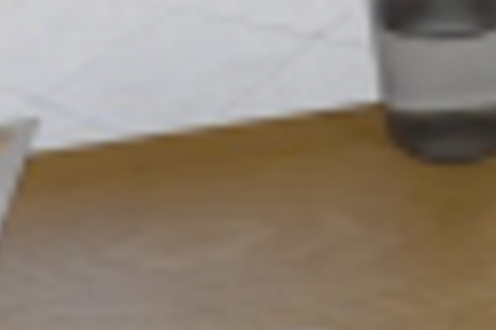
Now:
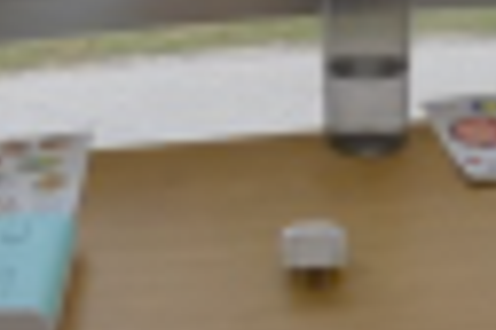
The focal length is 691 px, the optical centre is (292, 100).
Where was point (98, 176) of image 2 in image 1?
[27, 209]
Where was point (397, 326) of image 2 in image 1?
out of view
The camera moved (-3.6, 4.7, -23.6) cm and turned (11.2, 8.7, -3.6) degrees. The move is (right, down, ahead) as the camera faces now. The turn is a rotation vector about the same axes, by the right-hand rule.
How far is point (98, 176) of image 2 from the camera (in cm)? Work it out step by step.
Same point in image 1: (27, 209)
Lens distortion: too large to triangulate
Depth ≈ 53.3 cm
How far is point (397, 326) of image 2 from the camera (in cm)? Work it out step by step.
Same point in image 1: out of view, so can't triangulate
Depth ≈ 35.9 cm
